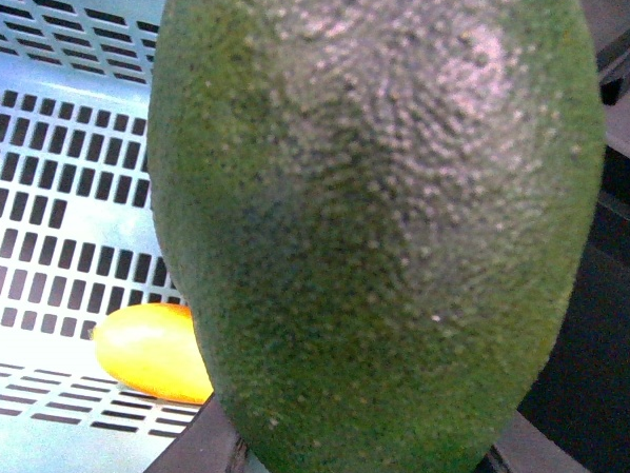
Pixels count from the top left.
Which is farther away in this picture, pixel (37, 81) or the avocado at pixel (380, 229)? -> pixel (37, 81)
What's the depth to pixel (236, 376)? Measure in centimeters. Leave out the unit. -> 6.0
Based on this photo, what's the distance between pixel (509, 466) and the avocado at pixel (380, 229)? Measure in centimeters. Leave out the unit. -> 4.2
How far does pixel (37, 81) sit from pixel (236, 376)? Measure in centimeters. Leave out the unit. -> 35.0
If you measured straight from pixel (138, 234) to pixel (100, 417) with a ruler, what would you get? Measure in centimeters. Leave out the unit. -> 13.8
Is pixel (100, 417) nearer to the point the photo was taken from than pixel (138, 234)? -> Yes
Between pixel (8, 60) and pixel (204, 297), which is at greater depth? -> pixel (8, 60)
